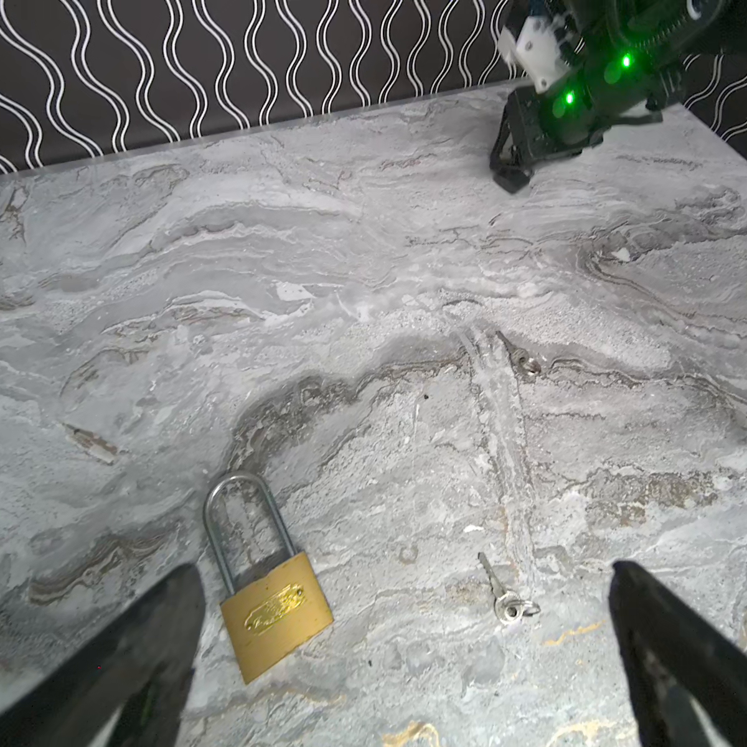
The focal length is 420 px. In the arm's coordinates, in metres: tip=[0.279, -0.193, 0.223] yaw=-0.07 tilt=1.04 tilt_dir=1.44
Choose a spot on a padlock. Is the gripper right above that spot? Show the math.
Padlock: pixel (276, 613)
Where the gripper would land: (371, 620)
Offset right in the picture: about -0.058 m
Offset up in the picture: about 0.003 m
Picture right, in the arm's axes = (cos(yaw), sin(yaw)) = (cos(-0.07), sin(-0.07)) = (0.998, -0.070)
Picture up, in the arm's axes = (-sin(yaw), cos(yaw)) = (0.070, 0.998)
Move = offset right * picture right + offset up * picture up = -0.058 * (0.998, -0.070) + 0.003 * (0.070, 0.998) = (-0.058, 0.007) m
New position = tip + move = (0.279, -0.193) + (-0.058, 0.007) = (0.221, -0.186) m
Distance to move = sqrt((-0.058)^2 + 0.007^2) = 0.058 m
Lined up (within 0.02 m)? 0.058 >= 0.02, so no
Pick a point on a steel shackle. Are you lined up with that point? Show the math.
Steel shackle: pixel (239, 475)
Where the gripper would land: (371, 620)
Offset right in the picture: about -0.097 m
Offset up in the picture: about 0.083 m
Picture right, in the arm's axes = (cos(yaw), sin(yaw)) = (cos(-0.07), sin(-0.07)) = (0.998, -0.070)
Picture up, in the arm's axes = (-sin(yaw), cos(yaw)) = (0.070, 0.998)
Move = offset right * picture right + offset up * picture up = -0.097 * (0.998, -0.070) + 0.083 * (0.070, 0.998) = (-0.091, 0.090) m
New position = tip + move = (0.279, -0.193) + (-0.091, 0.090) = (0.188, -0.103) m
Distance to move = sqrt((-0.091)^2 + 0.090^2) = 0.128 m
Lined up (within 0.02 m)? 0.128 >= 0.02, so no
